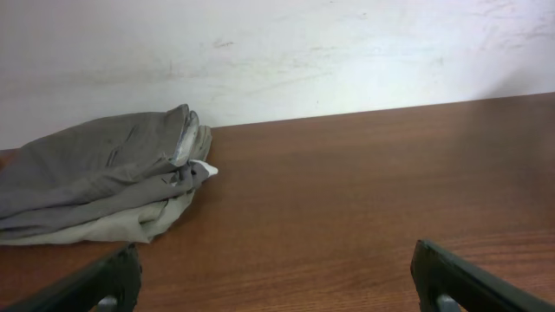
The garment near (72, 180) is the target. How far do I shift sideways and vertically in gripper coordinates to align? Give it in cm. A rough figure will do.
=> Left by 26 cm, down by 11 cm.
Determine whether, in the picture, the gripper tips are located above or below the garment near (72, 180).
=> Below.
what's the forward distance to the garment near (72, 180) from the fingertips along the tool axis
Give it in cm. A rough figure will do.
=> ~23 cm.
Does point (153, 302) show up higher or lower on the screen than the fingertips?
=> Lower.
